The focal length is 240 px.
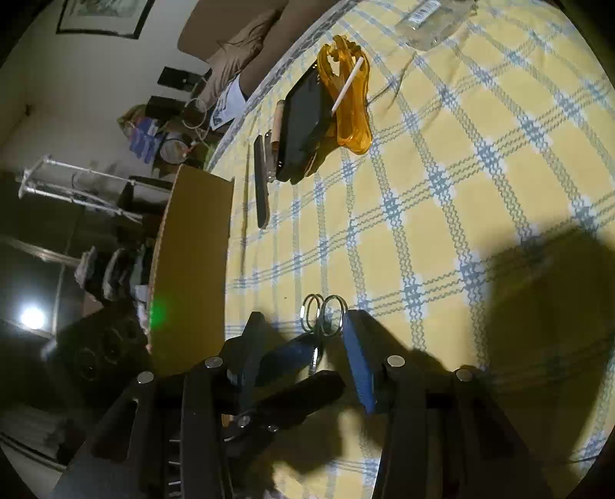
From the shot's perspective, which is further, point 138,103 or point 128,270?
point 138,103

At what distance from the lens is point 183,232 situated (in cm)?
25.7

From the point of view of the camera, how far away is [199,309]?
23.8 centimetres

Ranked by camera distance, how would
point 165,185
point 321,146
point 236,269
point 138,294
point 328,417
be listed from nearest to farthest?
point 328,417 → point 321,146 → point 236,269 → point 138,294 → point 165,185

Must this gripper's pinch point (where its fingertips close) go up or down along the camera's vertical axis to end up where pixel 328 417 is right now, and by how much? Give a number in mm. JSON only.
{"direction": "down", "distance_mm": 65}

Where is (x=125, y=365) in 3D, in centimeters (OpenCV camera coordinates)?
(-10.0, 6.3, 9.5)

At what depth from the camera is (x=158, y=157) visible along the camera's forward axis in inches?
57.84

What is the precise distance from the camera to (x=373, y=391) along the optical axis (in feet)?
0.213

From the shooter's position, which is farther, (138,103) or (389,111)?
(138,103)

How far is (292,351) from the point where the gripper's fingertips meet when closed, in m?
0.024

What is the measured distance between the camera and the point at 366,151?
144 millimetres

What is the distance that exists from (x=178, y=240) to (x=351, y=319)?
224mm

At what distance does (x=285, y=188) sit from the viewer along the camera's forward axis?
222mm

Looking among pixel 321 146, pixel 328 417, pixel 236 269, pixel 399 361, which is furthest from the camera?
pixel 236 269

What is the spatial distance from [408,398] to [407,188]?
0.334ft

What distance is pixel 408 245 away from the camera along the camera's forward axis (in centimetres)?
11.0

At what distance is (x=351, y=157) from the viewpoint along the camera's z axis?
0.510 ft

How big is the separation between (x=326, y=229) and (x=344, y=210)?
0.062ft

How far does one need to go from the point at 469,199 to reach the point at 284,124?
0.719ft

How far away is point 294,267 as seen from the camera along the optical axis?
0.184 m

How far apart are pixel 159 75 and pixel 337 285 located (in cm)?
199.9

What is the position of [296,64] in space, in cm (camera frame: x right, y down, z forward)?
(-0.8, -30.6, 28.9)

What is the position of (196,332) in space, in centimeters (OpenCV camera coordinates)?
(-11.2, 8.3, 22.5)

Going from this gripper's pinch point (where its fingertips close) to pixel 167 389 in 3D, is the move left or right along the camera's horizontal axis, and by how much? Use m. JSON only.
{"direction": "left", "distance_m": 0.048}

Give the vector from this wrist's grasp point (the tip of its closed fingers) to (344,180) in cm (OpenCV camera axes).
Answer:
(2.8, -8.8, 2.8)

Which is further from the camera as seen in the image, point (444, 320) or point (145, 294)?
point (145, 294)

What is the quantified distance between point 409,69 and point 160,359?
33.0 centimetres
